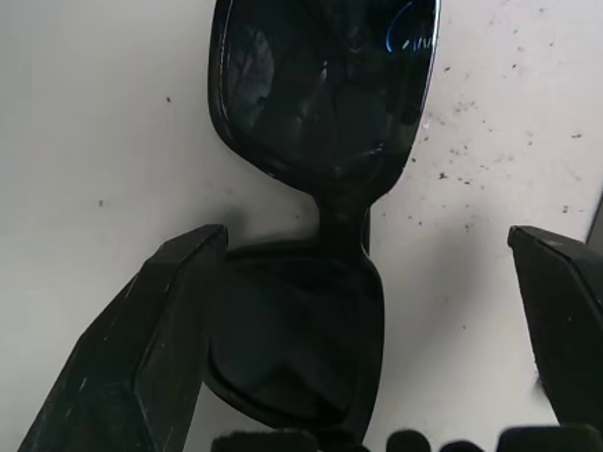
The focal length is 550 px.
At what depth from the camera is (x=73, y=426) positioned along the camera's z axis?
0.232 feet

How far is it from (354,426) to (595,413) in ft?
0.263

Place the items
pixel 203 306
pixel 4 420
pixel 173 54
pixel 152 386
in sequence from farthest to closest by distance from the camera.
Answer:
pixel 4 420
pixel 173 54
pixel 203 306
pixel 152 386

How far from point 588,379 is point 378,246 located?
0.270 feet

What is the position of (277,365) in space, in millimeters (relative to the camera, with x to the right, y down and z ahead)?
(-6, 37, 151)

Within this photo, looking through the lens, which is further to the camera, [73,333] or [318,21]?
[73,333]

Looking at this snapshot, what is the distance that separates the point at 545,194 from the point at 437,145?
0.135ft

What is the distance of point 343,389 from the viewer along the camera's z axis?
15.0 centimetres

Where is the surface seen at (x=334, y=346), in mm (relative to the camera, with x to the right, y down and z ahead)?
(9, 31, 146)

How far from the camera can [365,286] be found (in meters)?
0.140

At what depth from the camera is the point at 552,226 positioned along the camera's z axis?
17.3 centimetres

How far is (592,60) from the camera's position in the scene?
6.07 inches

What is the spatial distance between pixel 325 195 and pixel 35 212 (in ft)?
0.248

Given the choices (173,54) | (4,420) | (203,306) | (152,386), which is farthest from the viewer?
(4,420)

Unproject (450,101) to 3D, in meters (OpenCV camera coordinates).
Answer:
(0.042, -0.035, 0.152)

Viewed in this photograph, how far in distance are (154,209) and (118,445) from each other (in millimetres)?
79

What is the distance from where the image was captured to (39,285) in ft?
0.496

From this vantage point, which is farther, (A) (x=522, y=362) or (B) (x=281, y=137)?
(A) (x=522, y=362)

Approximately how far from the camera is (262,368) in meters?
0.151

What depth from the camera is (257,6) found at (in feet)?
0.424

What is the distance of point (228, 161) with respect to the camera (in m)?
0.147

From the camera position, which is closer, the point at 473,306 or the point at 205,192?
the point at 205,192

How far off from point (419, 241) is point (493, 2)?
0.071 m
